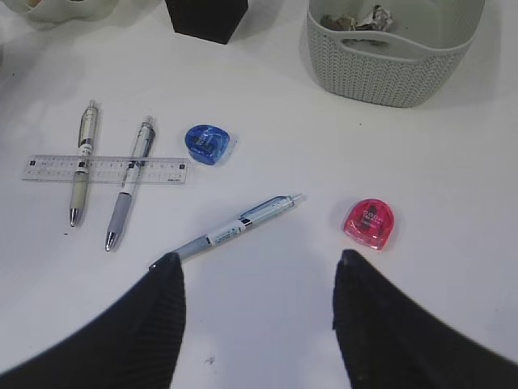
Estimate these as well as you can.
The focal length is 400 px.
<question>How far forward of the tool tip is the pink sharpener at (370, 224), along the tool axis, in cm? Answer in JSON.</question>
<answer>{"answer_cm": 18.9}</answer>
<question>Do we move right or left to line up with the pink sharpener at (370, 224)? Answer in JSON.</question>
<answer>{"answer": "right"}</answer>
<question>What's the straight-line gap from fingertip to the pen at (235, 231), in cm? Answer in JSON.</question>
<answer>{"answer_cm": 23.0}</answer>
